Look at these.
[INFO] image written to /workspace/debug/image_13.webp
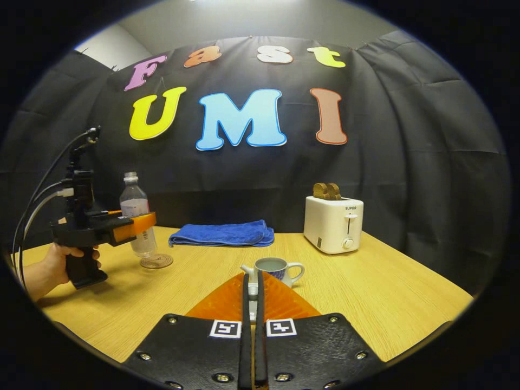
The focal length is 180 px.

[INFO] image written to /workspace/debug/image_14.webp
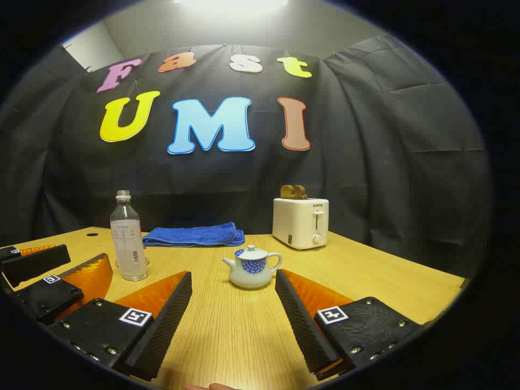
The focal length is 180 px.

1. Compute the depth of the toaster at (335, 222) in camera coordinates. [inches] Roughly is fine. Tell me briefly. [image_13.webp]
That's 16 inches.
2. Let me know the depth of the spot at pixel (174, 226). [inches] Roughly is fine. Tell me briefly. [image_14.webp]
Somewhere near 25 inches.
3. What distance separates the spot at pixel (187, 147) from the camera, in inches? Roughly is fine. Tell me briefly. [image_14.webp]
About 25 inches.
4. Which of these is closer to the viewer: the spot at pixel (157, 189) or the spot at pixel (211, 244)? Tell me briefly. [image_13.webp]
The nearer one is the spot at pixel (211, 244).
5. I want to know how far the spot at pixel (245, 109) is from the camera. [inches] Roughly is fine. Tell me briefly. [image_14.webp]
27 inches.
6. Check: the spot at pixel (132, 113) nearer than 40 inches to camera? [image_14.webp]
yes
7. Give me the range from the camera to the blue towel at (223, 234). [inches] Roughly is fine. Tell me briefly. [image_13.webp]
Estimated at 22 inches.
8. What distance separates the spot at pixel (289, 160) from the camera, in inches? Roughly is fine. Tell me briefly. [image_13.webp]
That's 25 inches.
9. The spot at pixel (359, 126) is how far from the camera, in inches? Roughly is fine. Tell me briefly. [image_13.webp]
About 25 inches from the camera.
